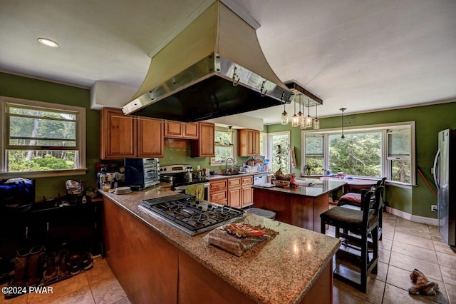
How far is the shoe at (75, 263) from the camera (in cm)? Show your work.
Edges: (74, 254), (75, 274)
Real span across the view: about 25.5 cm
Apparent span = sqrt((75 - 74)^2 + (274 - 254)^2) = 20 px
Focal length: about 190 px
Depth = focal length * real span / apparent span = 190 * 25.5 / 20 = 242.2 cm
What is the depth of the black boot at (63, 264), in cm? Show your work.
Edges: (62, 249), (64, 279)
Real span across the view: about 35.2 cm
Apparent span = sqrt((64 - 62)^2 + (279 - 249)^2) = 30 px
Depth = focal length * real span / apparent span = 190 * 35.2 / 30 = 222.9 cm
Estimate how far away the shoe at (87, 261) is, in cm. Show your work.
Edges: (86, 252), (86, 270)
Real span across the view: about 23.8 cm
Apparent span = 270 - 252 = 18 px
Depth = focal length * real span / apparent span = 190 * 23.8 / 18 = 251.2 cm
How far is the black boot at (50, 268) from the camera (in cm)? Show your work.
Edges: (51, 252), (49, 284)
Real span across the view: about 36.4 cm
Apparent span = sqrt((51 - 49)^2 + (284 - 252)^2) = 32 px
Depth = focal length * real span / apparent span = 190 * 36.4 / 32 = 216.1 cm
